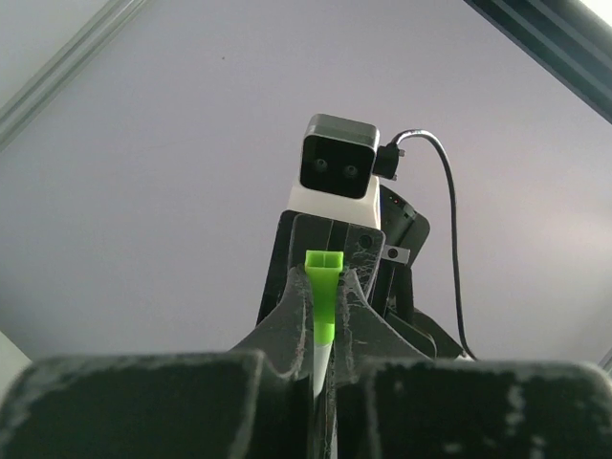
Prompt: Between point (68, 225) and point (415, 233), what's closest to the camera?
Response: point (415, 233)

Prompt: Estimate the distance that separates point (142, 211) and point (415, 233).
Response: 562 millimetres

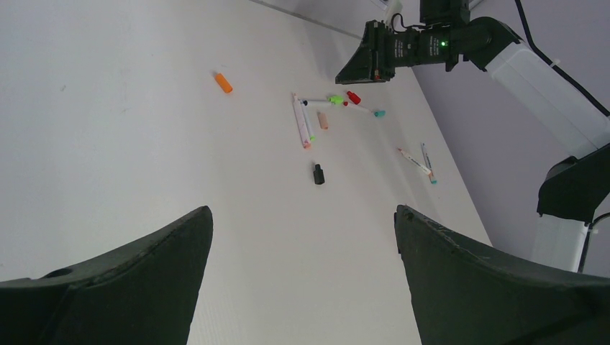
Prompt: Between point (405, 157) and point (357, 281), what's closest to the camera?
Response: point (357, 281)

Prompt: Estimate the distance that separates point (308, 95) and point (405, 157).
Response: 279 millimetres

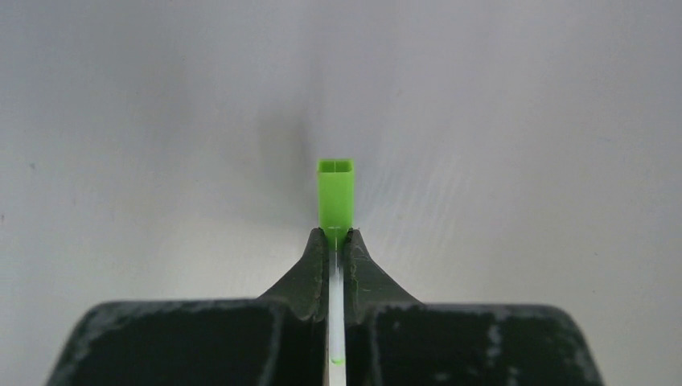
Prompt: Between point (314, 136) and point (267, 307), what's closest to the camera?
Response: point (267, 307)

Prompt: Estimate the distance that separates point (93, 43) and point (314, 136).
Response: 95 millimetres

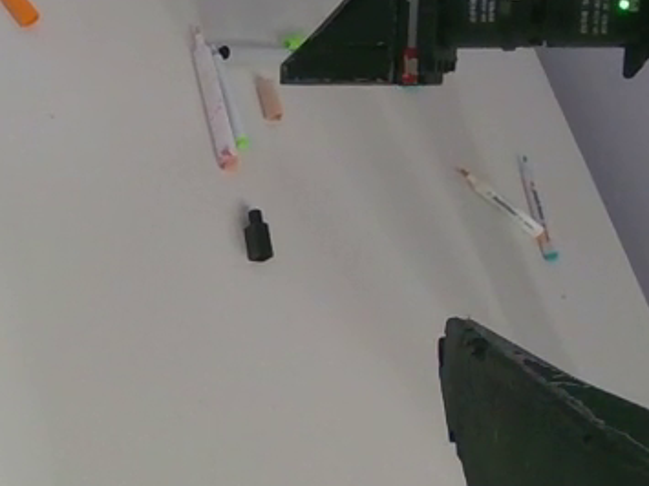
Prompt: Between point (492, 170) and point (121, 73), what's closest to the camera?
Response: point (121, 73)

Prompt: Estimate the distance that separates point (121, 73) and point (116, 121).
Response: 38 millimetres

